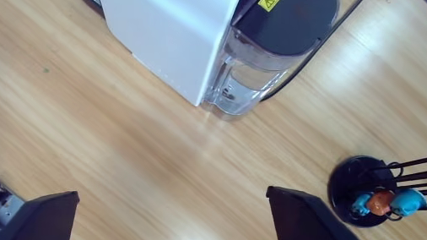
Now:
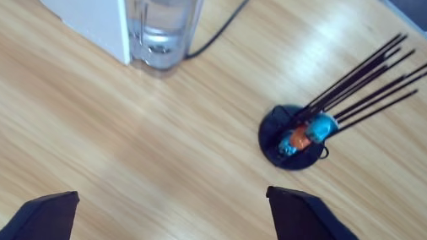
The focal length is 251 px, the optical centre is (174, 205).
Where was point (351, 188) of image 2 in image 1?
out of view
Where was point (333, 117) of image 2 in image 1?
[423, 194]
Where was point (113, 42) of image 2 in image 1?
[188, 87]
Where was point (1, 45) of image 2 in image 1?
[70, 79]
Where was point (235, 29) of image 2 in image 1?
[312, 68]
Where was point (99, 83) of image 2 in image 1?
[166, 124]
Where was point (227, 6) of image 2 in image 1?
hidden
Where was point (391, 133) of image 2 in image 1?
out of view
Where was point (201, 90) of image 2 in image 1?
[270, 136]
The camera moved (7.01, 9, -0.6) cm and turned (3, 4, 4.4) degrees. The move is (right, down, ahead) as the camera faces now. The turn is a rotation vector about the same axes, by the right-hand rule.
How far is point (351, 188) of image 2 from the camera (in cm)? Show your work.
Same point in image 1: out of view, so can't triangulate
Depth by eye ≈ 42.1 cm
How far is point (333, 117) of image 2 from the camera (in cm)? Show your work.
Same point in image 1: (423, 194)
Lens distortion: too large to triangulate
Depth by eye ≈ 30.7 cm
